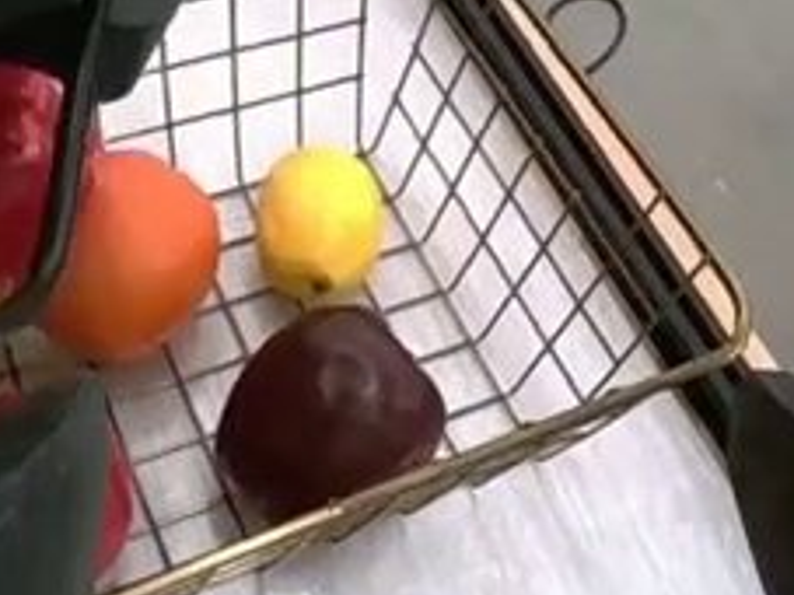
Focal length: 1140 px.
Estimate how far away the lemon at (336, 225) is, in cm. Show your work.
Real span ≈ 5.1 cm
Edge pixels: (257, 225), (386, 225)
Span in pixels = 386 - 257 = 129 px
Depth = focal length × real span / span in pixels = 1140 × 5.1 / 129 = 45.1 cm
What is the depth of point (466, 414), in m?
0.44
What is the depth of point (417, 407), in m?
0.37
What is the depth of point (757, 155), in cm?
186.4
